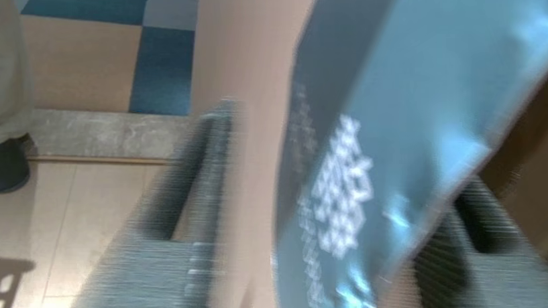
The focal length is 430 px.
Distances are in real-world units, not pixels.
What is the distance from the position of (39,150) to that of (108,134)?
213mm

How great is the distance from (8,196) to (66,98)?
47.4cm

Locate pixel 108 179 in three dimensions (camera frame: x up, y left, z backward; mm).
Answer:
(-76, 493, -1273)

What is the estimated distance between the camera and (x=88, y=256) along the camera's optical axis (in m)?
1.08

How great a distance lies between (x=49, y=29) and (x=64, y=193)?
1055 mm

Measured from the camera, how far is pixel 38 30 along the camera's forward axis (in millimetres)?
1911

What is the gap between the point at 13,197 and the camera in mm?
1202

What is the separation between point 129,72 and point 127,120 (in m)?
0.30

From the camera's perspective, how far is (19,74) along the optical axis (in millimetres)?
1154

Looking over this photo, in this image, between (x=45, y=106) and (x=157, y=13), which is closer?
(x=45, y=106)

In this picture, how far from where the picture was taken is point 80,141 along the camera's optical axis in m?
1.39

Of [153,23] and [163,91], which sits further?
[153,23]

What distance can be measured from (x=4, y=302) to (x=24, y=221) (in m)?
0.24

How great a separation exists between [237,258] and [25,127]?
1.11m

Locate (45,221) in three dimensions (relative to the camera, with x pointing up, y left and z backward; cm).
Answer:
(-18.2, 61.4, -115.1)

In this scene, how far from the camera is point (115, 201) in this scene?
121.5cm

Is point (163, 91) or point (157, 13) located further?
point (157, 13)

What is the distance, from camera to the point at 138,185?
126.5cm

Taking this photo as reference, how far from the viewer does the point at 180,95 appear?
5.225 ft

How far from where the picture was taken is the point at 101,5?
2083 mm

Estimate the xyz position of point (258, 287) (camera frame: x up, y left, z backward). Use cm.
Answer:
(-11.1, 1.4, -36.1)
